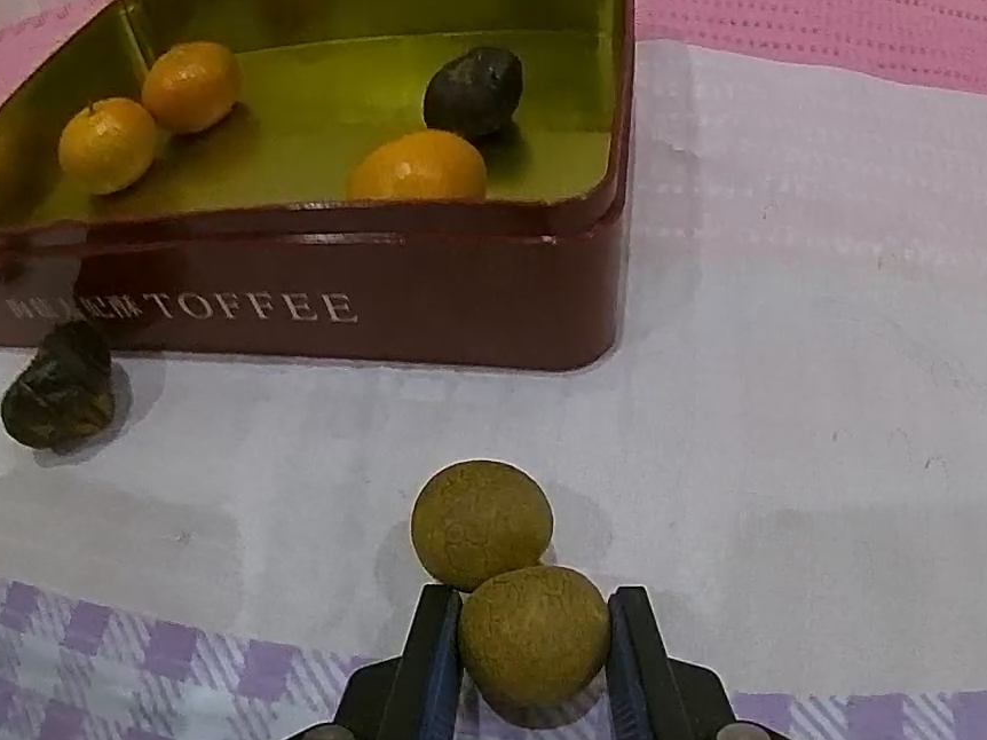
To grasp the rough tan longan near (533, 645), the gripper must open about 24 mm.
